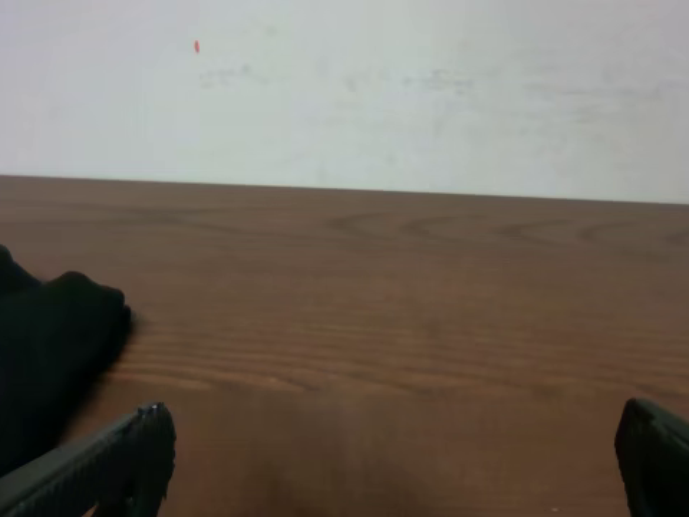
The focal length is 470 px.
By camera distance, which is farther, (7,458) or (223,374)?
(223,374)

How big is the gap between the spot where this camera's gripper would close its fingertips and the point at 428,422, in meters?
0.22

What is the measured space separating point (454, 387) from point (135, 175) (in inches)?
20.01

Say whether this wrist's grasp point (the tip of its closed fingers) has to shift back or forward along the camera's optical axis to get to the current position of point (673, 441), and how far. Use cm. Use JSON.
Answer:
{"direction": "back", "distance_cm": 2.3}

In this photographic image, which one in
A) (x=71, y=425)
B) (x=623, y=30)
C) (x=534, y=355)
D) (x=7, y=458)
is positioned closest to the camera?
(x=7, y=458)

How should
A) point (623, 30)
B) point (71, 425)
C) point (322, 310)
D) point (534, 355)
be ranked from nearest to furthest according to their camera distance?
point (71, 425) < point (534, 355) < point (322, 310) < point (623, 30)

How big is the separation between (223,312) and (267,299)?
38 mm

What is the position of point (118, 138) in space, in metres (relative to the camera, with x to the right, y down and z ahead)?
(-0.282, -0.151, 0.611)

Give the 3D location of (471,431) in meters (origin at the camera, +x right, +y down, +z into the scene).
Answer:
(0.081, 0.110, 0.291)

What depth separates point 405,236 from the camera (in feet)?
1.68

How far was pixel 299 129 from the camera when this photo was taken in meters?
0.59

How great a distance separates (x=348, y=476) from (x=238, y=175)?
0.45 meters

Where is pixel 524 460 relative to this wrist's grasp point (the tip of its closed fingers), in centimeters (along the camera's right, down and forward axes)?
(10.1, 8.9, 17.8)

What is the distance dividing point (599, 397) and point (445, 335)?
0.12m

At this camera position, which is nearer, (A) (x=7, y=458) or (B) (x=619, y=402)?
(A) (x=7, y=458)

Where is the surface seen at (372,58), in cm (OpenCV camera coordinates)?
(3.3, -23.4, 54.2)

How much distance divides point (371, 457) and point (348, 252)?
24.1 cm

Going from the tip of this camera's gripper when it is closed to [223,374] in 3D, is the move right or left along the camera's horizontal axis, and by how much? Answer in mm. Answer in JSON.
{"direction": "left", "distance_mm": 92}

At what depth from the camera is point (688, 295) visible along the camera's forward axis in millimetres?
415

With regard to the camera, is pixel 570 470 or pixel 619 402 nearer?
pixel 570 470

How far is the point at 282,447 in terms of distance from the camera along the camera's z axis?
285 millimetres

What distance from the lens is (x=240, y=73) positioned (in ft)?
1.84

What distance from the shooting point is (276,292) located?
42.1 centimetres

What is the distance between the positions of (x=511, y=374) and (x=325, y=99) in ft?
1.29

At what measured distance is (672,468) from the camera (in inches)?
2.84

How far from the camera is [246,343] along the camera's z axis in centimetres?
36.3

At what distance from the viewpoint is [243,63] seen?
0.56 m
